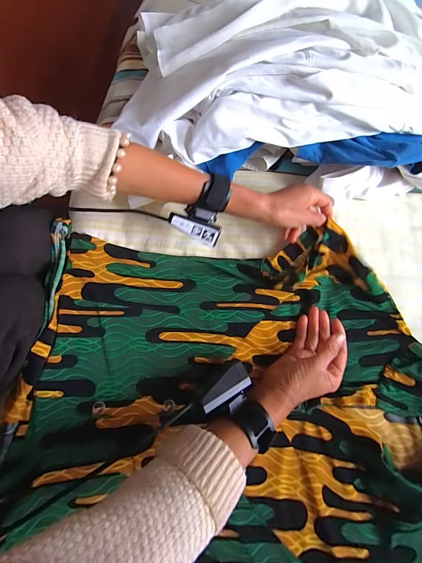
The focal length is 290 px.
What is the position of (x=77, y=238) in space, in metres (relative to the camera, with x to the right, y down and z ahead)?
(-0.189, -0.068, 0.408)

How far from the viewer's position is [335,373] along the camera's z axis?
400 mm

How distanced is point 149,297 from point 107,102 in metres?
0.342

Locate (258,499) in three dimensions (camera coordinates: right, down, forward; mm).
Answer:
(57, 243, 390)

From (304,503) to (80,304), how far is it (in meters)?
0.361

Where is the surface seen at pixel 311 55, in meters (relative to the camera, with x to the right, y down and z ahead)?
(0.135, -0.306, 0.332)

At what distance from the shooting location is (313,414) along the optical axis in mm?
412

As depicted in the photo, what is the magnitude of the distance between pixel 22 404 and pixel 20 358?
5.3 cm

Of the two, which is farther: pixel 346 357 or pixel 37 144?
pixel 346 357

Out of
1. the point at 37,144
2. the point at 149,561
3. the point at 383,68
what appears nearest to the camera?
the point at 37,144

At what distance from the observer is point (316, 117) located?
14.24 inches

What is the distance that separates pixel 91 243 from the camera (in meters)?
0.410

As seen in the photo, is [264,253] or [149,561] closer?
[149,561]

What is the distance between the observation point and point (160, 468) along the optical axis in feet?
1.026

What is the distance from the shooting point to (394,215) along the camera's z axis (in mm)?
446

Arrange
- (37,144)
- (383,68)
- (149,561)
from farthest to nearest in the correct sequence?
(383,68) → (149,561) → (37,144)

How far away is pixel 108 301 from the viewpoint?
0.405 m

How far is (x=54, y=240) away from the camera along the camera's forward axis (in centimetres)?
38.1

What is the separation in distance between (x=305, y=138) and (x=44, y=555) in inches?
19.03

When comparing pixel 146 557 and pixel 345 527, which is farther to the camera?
pixel 345 527

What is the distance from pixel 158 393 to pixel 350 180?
393 mm

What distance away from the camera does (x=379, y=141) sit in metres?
0.378

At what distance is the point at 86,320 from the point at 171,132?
28.5cm
